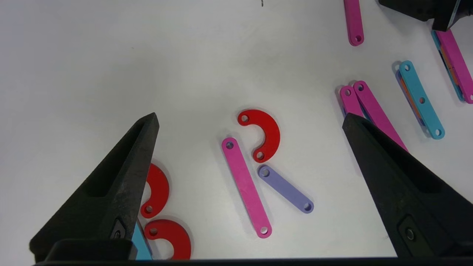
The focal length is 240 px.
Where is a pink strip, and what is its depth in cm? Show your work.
Position in the image: (230, 148)
Edges: (226, 138), (266, 237)
Apparent span = √((266 − 226)² + (237 − 138)²) = 107 px
True span ≈ 13.2 cm
Distance from the camera = focal length × true span / apparent span = 240 × 13.2 / 107 = 29.6 cm
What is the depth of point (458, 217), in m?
0.07
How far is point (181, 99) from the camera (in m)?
0.30
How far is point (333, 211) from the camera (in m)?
0.32
